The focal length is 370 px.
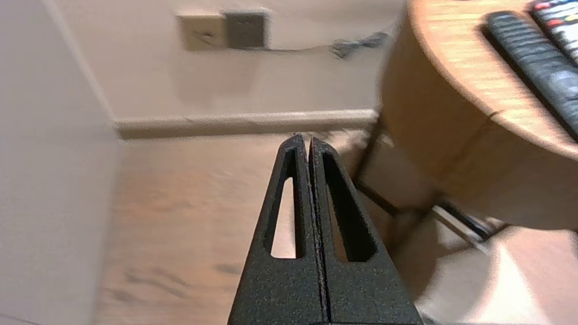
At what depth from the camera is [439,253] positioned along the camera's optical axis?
1.019 meters

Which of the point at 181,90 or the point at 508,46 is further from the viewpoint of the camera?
the point at 181,90

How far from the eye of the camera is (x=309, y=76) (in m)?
1.005

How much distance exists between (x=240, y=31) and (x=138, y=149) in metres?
0.548

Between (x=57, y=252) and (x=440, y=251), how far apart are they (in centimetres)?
94.1

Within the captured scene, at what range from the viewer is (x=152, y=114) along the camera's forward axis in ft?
3.614

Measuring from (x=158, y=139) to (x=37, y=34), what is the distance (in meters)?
0.509

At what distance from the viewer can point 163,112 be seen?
1095 mm

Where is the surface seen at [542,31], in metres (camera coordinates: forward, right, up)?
(0.500, 0.340, 0.177)

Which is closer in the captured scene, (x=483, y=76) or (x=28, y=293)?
(x=483, y=76)

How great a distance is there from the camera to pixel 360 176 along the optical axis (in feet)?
3.554

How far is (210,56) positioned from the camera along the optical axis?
0.914 m

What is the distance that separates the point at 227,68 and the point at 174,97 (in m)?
0.201

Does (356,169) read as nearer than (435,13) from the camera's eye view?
No

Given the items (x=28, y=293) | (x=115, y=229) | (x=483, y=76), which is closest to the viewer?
(x=483, y=76)

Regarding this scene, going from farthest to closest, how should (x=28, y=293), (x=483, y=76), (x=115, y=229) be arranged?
1. (x=115, y=229)
2. (x=28, y=293)
3. (x=483, y=76)

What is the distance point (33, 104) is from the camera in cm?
68.2

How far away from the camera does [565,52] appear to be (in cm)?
46.4

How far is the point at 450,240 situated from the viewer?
104.1cm

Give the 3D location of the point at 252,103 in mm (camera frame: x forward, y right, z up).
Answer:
(1084, -108, 176)

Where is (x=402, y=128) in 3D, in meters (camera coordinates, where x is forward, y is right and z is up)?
(0.565, 0.173, 0.052)

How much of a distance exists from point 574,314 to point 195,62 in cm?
115.4

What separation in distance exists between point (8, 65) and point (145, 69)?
0.358m
